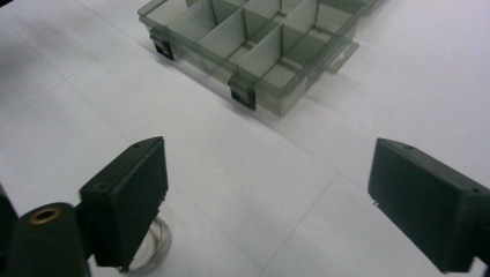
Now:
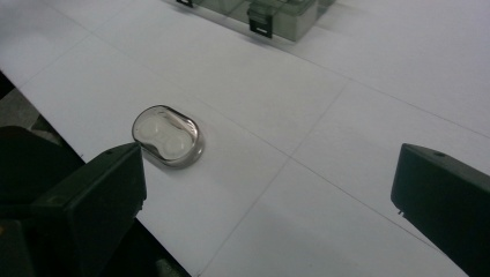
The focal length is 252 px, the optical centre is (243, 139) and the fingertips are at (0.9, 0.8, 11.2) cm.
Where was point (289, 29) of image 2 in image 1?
[273, 107]
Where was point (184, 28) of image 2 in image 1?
[163, 84]
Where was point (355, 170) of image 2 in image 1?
out of view
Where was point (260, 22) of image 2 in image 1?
[242, 96]
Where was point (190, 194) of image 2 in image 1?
out of view
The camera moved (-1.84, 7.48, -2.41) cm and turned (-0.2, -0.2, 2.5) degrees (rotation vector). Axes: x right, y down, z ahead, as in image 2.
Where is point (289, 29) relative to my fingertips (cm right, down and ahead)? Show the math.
Same point in image 1: (273, 107)
Lens distortion: small
Corrected for the turn = (273, 107) rotated by (0.2, 0.2, -2.5) degrees = (272, 105)
Parallax in y = 105 - 29 = 76 px
Pixels from centre = 105 - 139 = -34 px
Depth = (focal length * move down - pixels from centre * move ahead) / parallax = (252 * 7.48 - (-34) * (-2.41)) / 76 = (1884.96 - 81.94) / 76 = 1803.02 / 76 = 23.7 cm
Right of the camera = (x - centre x) * depth / focal length = (289 - 243) * 23.7 / 252 = 4.3 cm
Down from the camera = (y - centre y) * depth / focal length = (29 - 139) * 23.7 / 252 = -10.3 cm
From the fingertips = (right, down, depth) - fingertips = (4.3, -10.3, 23.7) - (0.9, 0.8, 11.2) = (3.4, -11.1, 12.5) cm
Between the fingers? no
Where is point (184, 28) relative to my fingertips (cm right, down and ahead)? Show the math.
Same point in image 1: (163, 84)
Lens distortion: small
Corrected for the turn = (163, 84) rotated by (0.2, 0.2, -2.5) degrees = (162, 87)
Parallax in y = 87 - 28 = 59 px
Pixels from centre = 87 - 139 = -52 px
Depth = (focal length * move down - pixels from centre * move ahead) / parallax = (252 * 7.48 - (-52) * (-2.41)) / 59 = (1884.96 - 125.32) / 59 = 1759.64 / 59 = 29.8 cm
Right of the camera = (x - centre x) * depth / focal length = (184 - 243) * 29.8 / 252 = -7.0 cm
Down from the camera = (y - centre y) * depth / focal length = (28 - 139) * 29.8 / 252 = -13.1 cm
From the fingertips = (right, down, depth) - fingertips = (-7.0, -13.1, 29.8) - (0.9, 0.8, 11.2) = (-7.9, -13.9, 18.6) cm
Between the fingers? no
